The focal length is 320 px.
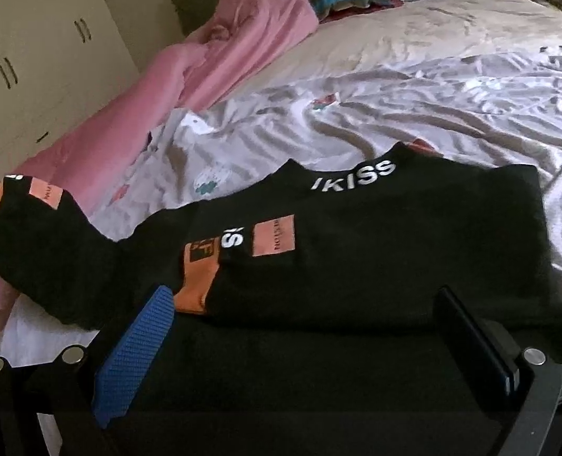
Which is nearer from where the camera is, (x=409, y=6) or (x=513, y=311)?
(x=513, y=311)

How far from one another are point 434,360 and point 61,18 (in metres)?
2.86

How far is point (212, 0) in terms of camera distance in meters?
1.71

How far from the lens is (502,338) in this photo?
0.07 metres

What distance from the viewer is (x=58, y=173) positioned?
0.65 meters

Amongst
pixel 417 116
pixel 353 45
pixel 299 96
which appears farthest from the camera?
pixel 353 45

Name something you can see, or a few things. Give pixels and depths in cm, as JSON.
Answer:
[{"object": "black small sweater", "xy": [359, 252], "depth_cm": 26.6}]

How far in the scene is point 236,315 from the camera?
0.855ft

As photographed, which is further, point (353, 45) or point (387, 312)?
point (353, 45)

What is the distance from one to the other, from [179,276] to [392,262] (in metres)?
0.21

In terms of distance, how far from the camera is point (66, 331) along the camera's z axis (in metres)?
0.35

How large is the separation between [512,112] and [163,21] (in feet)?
8.55

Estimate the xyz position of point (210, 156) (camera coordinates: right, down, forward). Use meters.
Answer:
(-0.115, -0.113, 0.502)

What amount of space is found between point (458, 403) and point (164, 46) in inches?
111.69

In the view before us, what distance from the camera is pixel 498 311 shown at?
18.1cm

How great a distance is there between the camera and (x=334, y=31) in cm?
111.4

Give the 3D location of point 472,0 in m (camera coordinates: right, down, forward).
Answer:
(0.830, -0.985, 0.964)

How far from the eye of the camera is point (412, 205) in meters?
0.28
